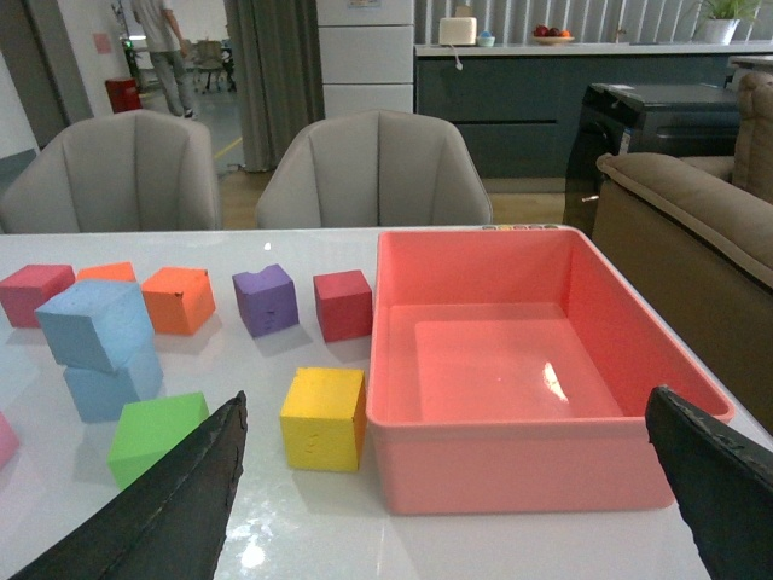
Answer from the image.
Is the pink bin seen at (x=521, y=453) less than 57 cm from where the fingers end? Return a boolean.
true
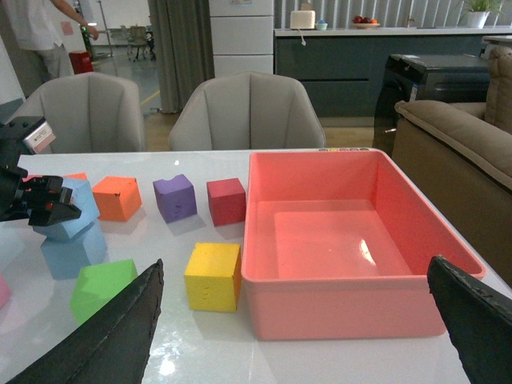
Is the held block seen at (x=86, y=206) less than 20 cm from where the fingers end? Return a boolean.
false
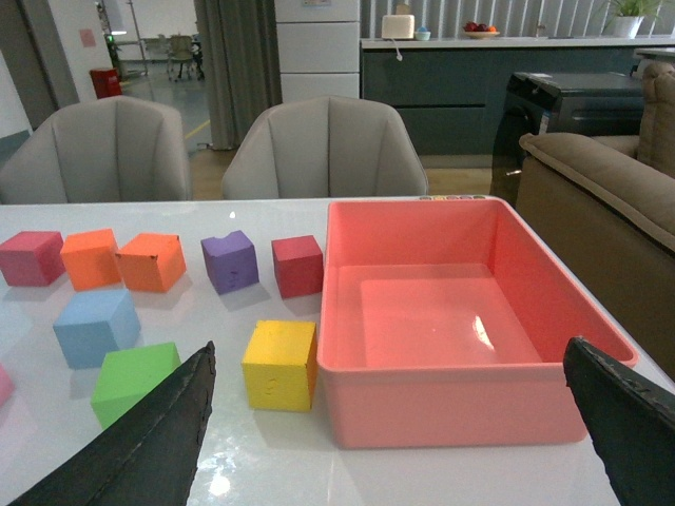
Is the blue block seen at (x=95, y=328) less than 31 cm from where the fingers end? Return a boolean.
false
